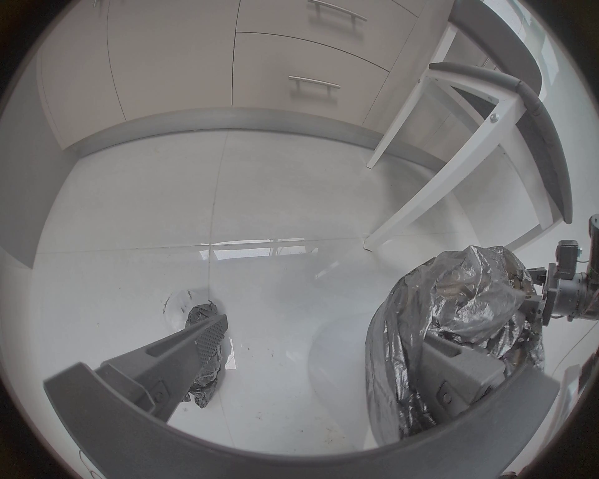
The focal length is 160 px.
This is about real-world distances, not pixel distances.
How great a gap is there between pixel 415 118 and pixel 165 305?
91.8 centimetres

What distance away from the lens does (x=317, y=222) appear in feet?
1.303

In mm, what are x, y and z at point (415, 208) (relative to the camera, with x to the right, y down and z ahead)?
(204, -55, 245)

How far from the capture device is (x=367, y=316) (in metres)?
0.321

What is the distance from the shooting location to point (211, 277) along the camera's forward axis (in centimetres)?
28.3

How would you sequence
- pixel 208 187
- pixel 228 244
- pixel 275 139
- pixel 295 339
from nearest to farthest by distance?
pixel 295 339 → pixel 228 244 → pixel 208 187 → pixel 275 139

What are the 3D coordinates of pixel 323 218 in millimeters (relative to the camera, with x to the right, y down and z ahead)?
(59, -54, 407)

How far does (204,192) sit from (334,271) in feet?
1.208

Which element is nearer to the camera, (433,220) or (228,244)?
(228,244)

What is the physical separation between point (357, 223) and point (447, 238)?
18.48 inches

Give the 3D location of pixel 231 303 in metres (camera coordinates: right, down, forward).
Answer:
(-0.126, 0.118, 0.273)

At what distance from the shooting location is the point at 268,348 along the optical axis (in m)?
0.252

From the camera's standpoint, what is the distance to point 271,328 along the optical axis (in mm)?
270

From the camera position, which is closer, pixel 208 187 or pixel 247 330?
pixel 247 330

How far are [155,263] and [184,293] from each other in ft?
0.479

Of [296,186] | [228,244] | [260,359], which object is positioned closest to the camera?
[260,359]

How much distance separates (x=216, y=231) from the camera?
0.325m

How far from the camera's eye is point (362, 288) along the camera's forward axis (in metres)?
0.346

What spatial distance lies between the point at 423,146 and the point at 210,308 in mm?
990

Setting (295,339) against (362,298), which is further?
(362,298)

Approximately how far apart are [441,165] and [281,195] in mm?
1050

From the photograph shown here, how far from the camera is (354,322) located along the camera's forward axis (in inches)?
12.14

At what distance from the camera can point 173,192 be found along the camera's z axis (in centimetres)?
33.8
